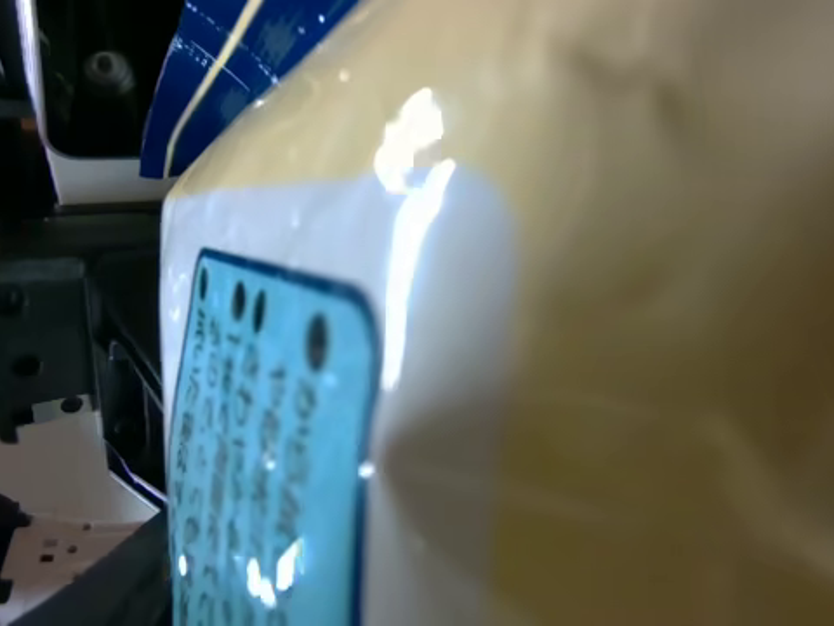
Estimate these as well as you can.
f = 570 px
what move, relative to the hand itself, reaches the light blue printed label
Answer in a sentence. Move 1.3 centimeters to the left, 2.4 centimeters up and 2.4 centimeters back.
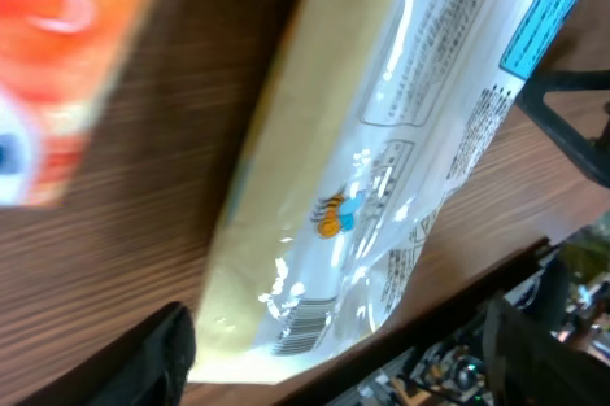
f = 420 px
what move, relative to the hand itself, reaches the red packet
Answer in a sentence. Move 4.0 centimeters to the left, 6.8 centimeters up and 0.9 centimeters back.
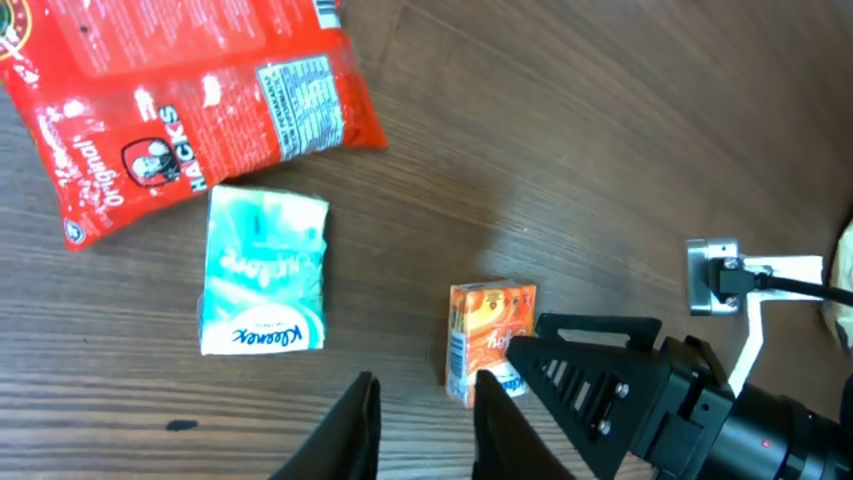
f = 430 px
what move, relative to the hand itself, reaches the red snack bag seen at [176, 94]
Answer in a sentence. Move 9.2 centimeters to the left, 5.1 centimeters up and 9.6 centimeters forward.
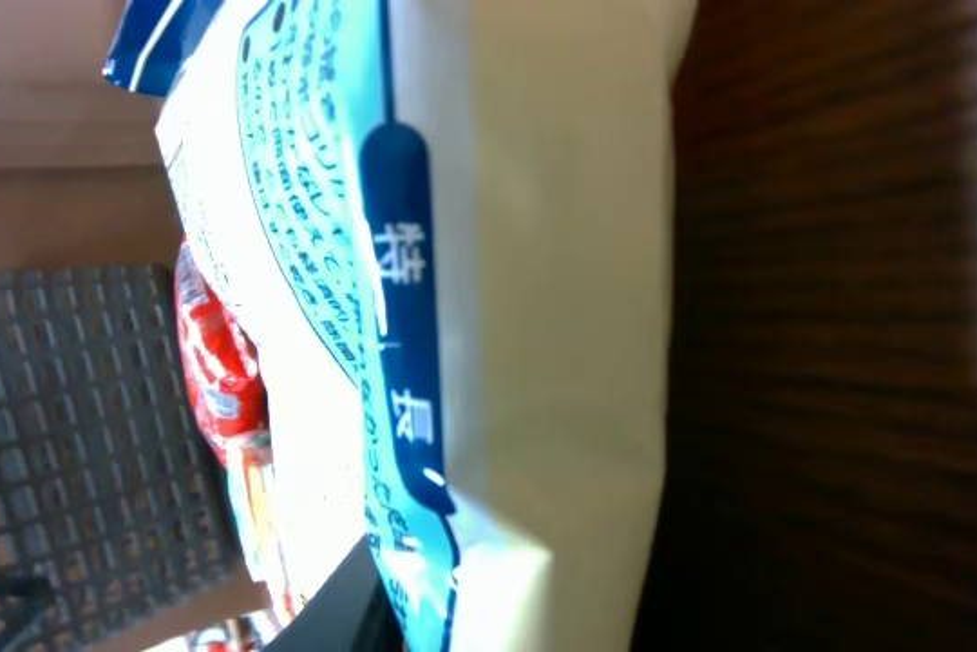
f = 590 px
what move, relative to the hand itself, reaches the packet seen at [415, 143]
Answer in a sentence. Move 0.3 centimeters to the left, 6.5 centimeters up and 2.5 centimeters back.
